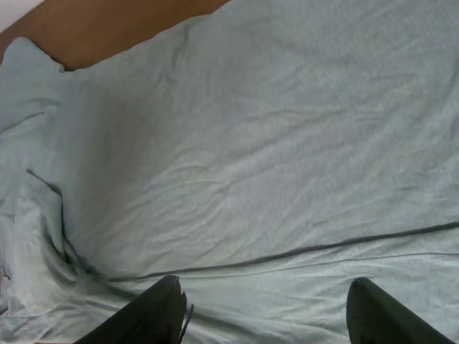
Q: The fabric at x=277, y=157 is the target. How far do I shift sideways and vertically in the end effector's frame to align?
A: It's 1 cm right and 4 cm down.
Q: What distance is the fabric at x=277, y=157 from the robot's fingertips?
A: That's about 22 cm.
